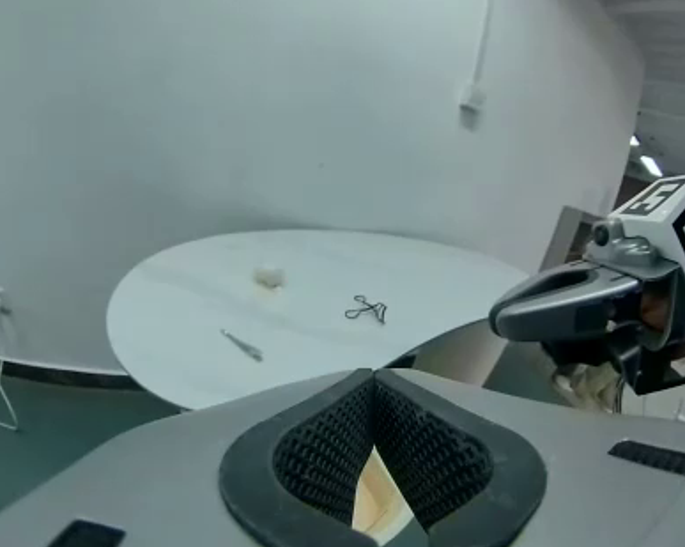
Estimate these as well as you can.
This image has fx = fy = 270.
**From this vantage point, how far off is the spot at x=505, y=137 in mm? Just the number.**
940

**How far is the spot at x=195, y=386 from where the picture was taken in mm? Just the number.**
307

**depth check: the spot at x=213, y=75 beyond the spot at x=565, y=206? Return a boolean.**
False

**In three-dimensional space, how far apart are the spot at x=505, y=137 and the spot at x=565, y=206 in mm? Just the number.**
760

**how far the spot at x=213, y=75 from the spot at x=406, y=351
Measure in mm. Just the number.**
846

